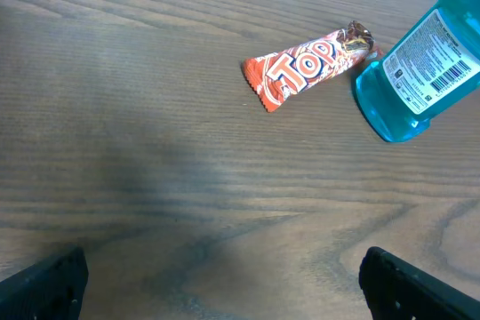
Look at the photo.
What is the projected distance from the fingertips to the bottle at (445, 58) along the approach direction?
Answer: About 14.8 centimetres
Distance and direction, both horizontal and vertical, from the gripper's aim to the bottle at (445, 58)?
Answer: Right 16.3 centimetres and up 4.8 centimetres
